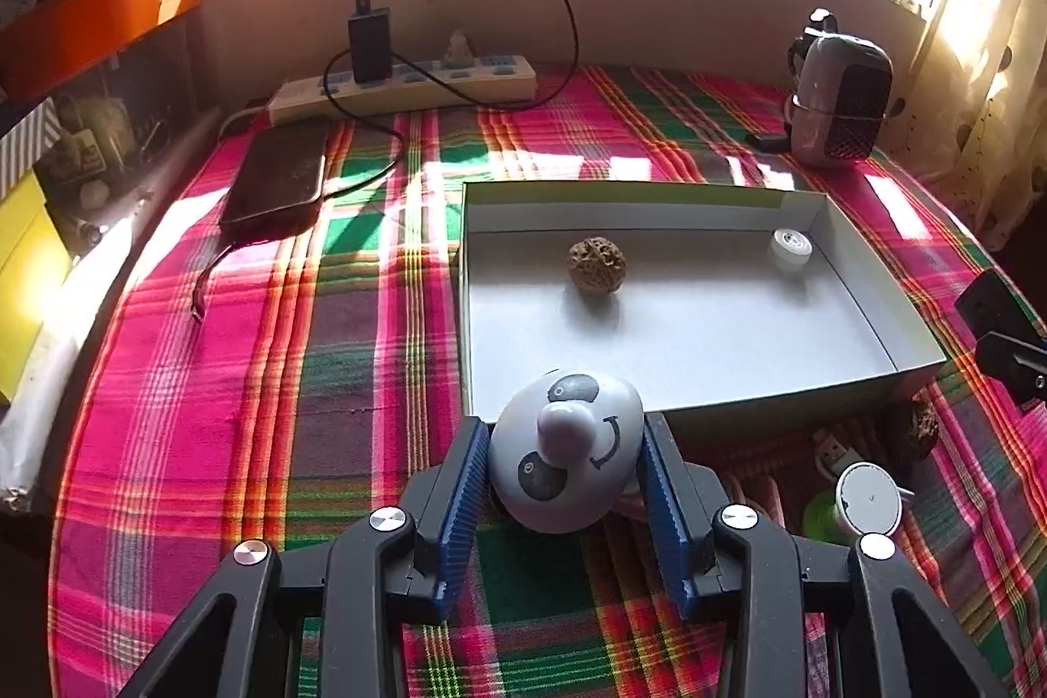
Width across the walnut located at (596,262), please. Give it in millimetres.
28 mm
Need the closer of the white cap located at (791,248) and the power strip to the camera.
The white cap
What's the range from the camera to the walnut located at (596,262), in millimetres?
228 mm
Checking: how far is the dark phone located at (273,200) from my camera right now, in millimetres?
260 mm
